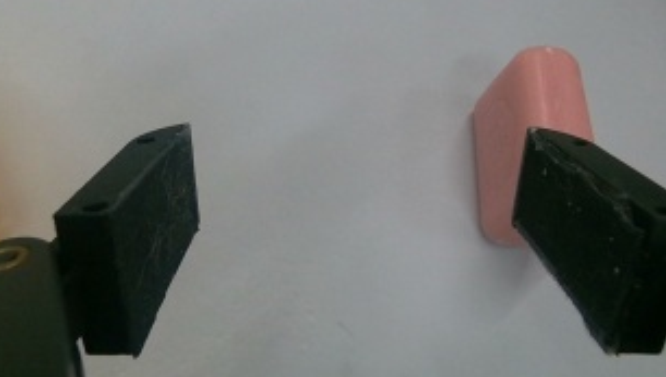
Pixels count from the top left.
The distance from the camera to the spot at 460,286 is 20.5 centimetres.
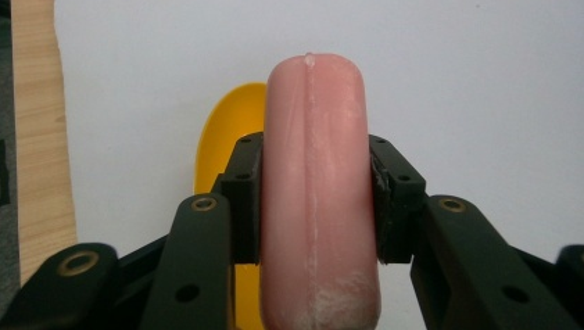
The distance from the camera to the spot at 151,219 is 18.2 centimetres.
